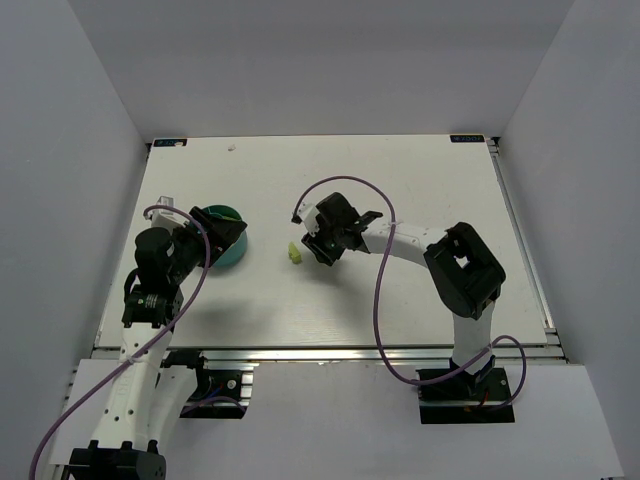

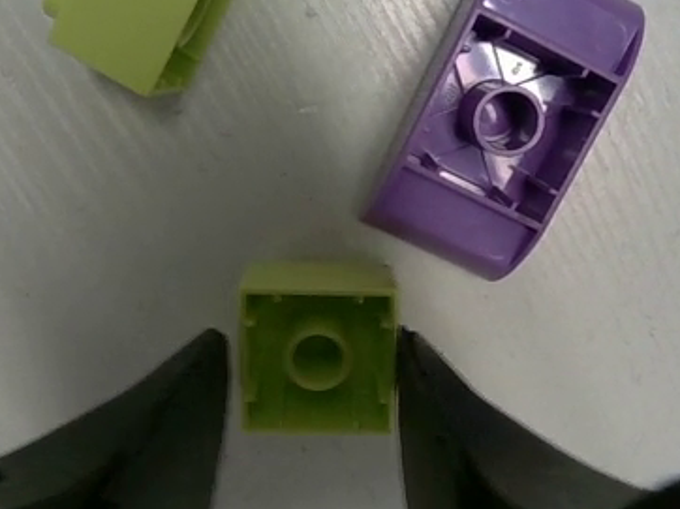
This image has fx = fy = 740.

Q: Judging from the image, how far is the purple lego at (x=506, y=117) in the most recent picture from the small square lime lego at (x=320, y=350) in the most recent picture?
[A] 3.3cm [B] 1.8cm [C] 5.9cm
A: C
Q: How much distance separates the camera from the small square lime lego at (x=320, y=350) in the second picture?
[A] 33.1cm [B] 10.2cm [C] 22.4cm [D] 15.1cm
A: D
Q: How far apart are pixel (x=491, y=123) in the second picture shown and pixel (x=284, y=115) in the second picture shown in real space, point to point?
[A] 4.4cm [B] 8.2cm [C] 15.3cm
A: A
